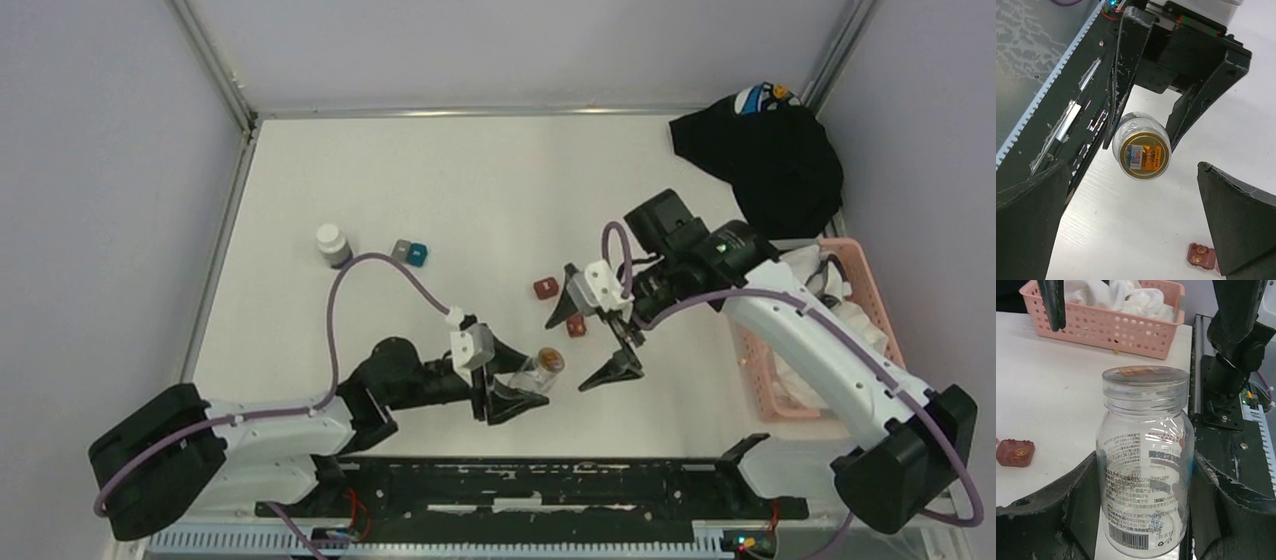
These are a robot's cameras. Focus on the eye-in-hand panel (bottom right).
- I need the length of the vial at x=1144, y=420.
- 9.5 cm.
- How wide is the vial at x=1144, y=420 where the fingers would close on it?
- 4.5 cm.
- What distance is the vial at x=1144, y=420 from the camera at?
- 9.6 cm.
